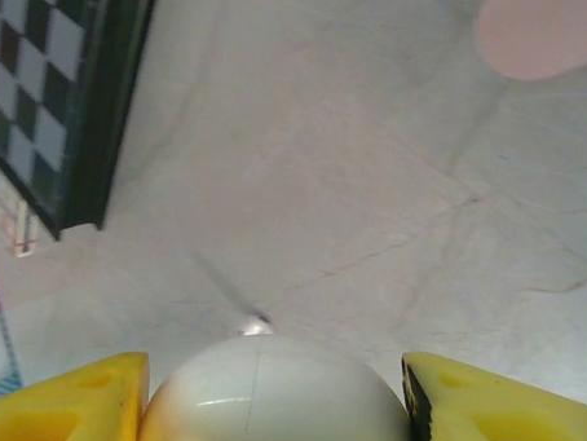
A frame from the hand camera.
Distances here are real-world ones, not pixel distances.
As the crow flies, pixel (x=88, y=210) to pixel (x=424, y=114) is 0.30 m.
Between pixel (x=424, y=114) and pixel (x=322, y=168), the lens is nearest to pixel (x=424, y=114).
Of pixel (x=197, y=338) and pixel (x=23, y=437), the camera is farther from pixel (x=197, y=338).
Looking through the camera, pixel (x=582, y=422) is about 0.07 m away.
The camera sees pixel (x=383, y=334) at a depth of 0.29 m.
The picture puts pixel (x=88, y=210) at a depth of 0.42 m.
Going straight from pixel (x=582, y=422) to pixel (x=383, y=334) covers 0.22 m.
